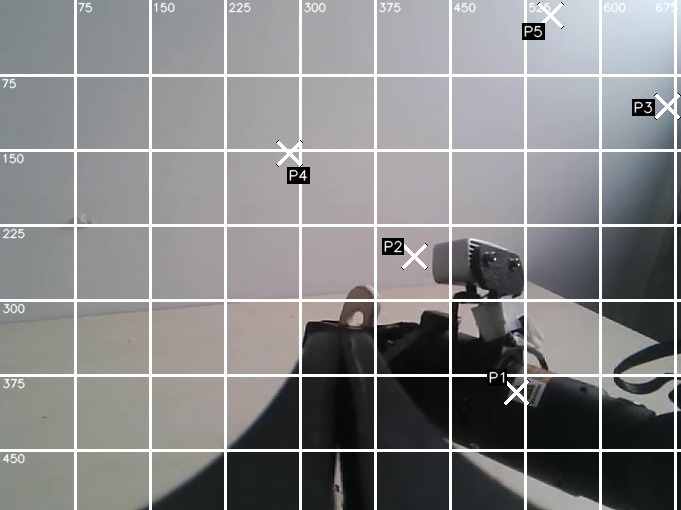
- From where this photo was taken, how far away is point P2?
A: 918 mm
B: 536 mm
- A
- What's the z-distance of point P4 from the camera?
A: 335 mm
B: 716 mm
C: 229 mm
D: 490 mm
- B
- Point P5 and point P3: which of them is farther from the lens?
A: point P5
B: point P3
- B
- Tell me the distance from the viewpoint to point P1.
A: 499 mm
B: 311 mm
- B
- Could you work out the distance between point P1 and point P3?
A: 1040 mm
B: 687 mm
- A
